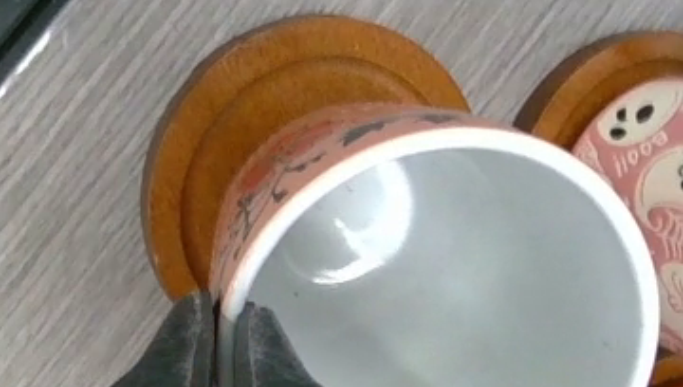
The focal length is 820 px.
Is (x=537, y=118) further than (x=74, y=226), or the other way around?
(x=537, y=118)

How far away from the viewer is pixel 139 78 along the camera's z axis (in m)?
0.227

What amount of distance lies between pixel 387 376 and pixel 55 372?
0.105 metres

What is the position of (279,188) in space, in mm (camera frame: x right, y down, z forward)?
(-10, -1, 134)

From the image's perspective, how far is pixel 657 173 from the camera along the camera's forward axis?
0.799 ft

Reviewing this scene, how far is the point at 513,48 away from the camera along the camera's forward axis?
0.277 meters

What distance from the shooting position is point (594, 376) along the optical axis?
16.2 cm

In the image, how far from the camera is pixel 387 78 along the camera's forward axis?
24.8 centimetres

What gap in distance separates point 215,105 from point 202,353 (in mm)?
128

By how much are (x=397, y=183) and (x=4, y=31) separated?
0.360 ft

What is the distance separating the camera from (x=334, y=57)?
240 mm

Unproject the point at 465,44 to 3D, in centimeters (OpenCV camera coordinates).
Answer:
(3.8, -4.7, 26.9)

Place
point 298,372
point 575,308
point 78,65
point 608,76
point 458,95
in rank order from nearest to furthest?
point 298,372
point 575,308
point 78,65
point 458,95
point 608,76

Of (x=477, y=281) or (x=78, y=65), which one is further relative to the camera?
(x=78, y=65)

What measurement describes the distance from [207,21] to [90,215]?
0.212ft

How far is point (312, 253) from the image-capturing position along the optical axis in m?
0.208

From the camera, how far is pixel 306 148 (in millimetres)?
149

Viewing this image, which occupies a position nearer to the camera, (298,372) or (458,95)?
(298,372)

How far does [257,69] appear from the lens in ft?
0.756

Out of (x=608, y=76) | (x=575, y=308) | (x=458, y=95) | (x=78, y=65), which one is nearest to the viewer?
(x=575, y=308)

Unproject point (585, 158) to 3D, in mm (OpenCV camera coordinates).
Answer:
(76, -11, 271)
